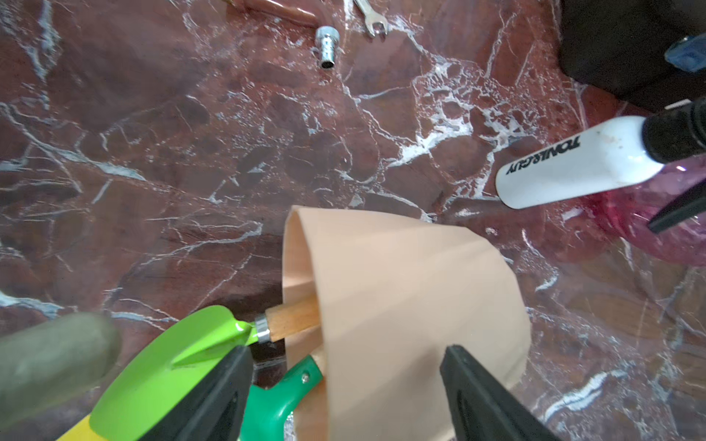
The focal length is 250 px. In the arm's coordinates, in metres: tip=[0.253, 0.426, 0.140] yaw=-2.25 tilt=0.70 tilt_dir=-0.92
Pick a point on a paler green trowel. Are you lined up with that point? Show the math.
Paler green trowel: at (187, 357)
Going straight down, the gripper lands at: (319, 311)
Offset right in the image: about -0.090 m
Offset up in the image: about -0.021 m
Image right, in the arm's axes = (cos(yaw), sin(yaw)) = (cos(-2.25), sin(-2.25)) = (-0.628, -0.778)
Image up, in the arm's axes = (-sin(yaw), cos(yaw)) = (0.778, -0.628)
Move = offset right * image right + offset up * image up = -0.090 * (-0.628, -0.778) + (-0.021) * (0.778, -0.628) = (0.040, 0.083) m
Goal = tip + move = (0.253, 0.426) + (0.040, 0.083) = (0.293, 0.509) m
Distance to move = sqrt(0.040^2 + 0.083^2) = 0.092 m
Lined up (within 0.02 m)? 0.092 >= 0.02, so no
